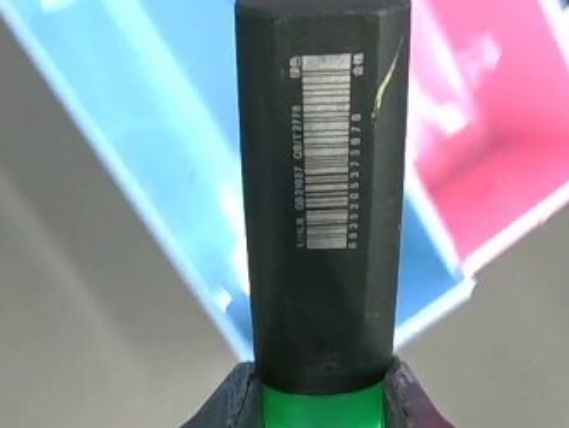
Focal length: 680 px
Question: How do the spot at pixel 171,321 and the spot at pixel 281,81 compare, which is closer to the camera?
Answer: the spot at pixel 281,81

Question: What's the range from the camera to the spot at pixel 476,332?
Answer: 12.1 inches

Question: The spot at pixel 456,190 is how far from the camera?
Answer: 11.0 inches

